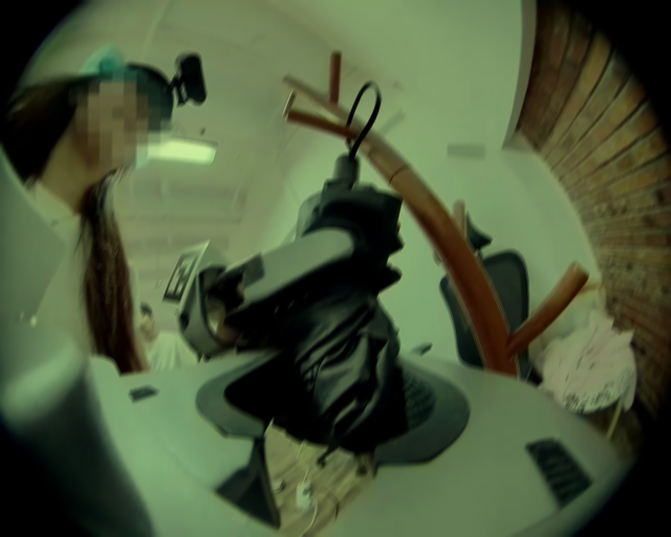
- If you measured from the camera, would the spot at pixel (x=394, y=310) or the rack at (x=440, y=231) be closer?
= rack at (x=440, y=231)
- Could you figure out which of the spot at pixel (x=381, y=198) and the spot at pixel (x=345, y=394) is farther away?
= spot at pixel (x=381, y=198)
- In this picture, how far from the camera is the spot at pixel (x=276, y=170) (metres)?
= 1.831
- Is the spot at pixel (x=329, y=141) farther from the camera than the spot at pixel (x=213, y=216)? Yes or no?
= no
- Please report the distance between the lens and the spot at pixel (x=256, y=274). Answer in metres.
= 0.095
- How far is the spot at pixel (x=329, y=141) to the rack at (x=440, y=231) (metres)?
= 1.662
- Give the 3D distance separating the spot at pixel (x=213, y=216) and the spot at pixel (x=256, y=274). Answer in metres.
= 3.206
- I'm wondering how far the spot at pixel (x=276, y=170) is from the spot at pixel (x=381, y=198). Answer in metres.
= 2.273
